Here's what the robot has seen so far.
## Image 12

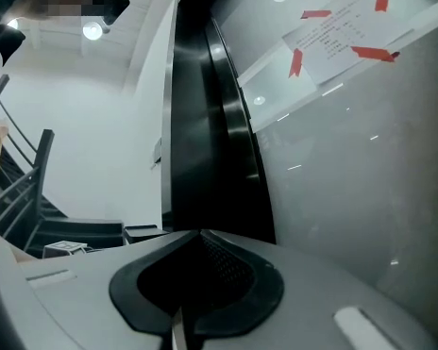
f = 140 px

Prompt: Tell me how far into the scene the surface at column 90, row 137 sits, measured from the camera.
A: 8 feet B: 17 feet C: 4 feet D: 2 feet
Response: A

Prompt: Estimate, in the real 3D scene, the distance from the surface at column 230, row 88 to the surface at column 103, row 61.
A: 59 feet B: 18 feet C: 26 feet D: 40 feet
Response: B

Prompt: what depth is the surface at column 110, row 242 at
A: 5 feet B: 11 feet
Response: A

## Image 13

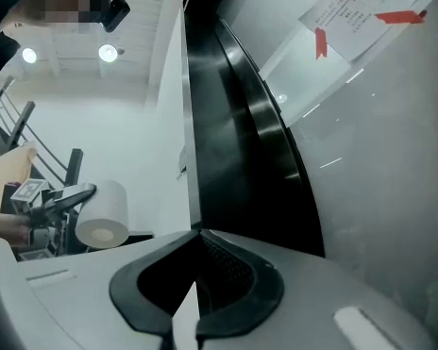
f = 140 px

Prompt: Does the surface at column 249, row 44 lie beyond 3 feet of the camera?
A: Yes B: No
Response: B

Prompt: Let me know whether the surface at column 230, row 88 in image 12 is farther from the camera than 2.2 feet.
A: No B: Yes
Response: A

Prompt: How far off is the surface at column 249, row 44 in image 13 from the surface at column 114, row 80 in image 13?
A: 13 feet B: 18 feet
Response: B

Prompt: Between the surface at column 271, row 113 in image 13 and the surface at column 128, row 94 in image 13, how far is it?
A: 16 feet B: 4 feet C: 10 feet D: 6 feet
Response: A

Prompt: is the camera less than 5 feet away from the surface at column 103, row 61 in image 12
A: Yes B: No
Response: B

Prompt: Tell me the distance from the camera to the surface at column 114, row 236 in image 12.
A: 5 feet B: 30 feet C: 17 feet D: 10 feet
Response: A

